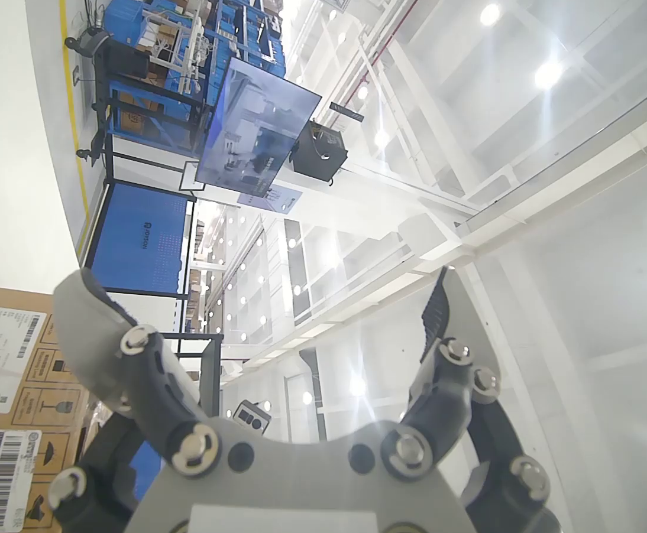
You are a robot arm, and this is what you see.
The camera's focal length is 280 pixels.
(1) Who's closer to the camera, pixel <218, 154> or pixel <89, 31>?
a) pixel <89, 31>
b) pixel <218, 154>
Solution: a)
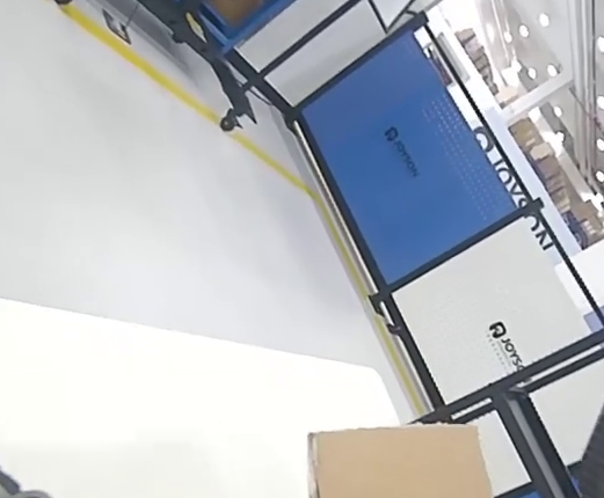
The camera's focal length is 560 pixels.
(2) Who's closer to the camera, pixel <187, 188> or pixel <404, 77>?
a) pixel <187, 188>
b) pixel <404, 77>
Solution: a)
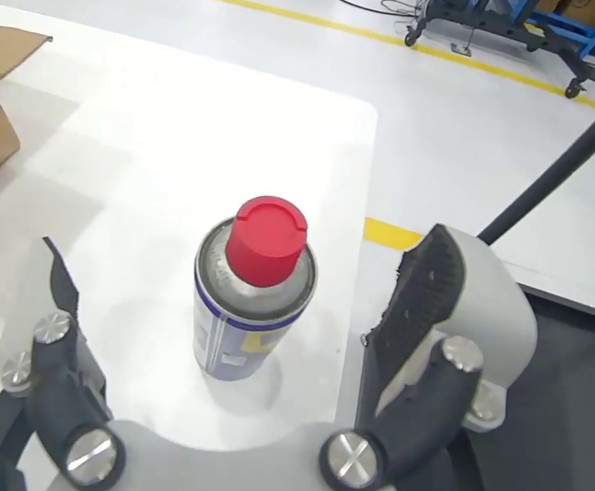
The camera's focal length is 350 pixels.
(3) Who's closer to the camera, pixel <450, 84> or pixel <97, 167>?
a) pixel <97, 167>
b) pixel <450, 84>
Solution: a)
